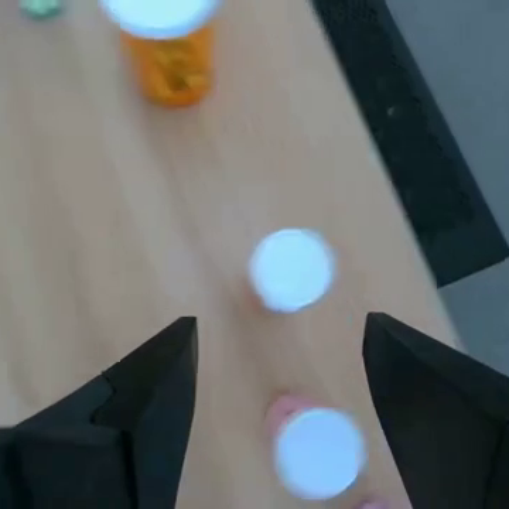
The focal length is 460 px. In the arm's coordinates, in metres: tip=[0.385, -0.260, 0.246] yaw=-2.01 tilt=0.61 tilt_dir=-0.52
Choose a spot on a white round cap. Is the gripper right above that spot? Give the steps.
White round cap: pixel (181, 23)
Where the gripper would land: (251, 352)
Offset right in the image ≈ -0.029 m
Offset up in the image ≈ 0.109 m
Image right, in the arm's axes = (cos(yaw), sin(yaw)) = (cos(-2.01), sin(-2.01)) = (-0.425, -0.905)
Image up, in the arm's axes = (-sin(yaw), cos(yaw)) = (0.905, -0.425)
Move = offset right × image right + offset up × image up = -0.029 × (-0.425, -0.905) + 0.109 × (0.905, -0.425) = (0.111, -0.020) m
Goal = tip + move = (0.385, -0.260) + (0.111, -0.020) = (0.496, -0.280) m
Length of the move = √(0.111² + (-0.020)²) = 0.113 m
Lined up (within 0.02 m)? 0.113 ≥ 0.02, so no
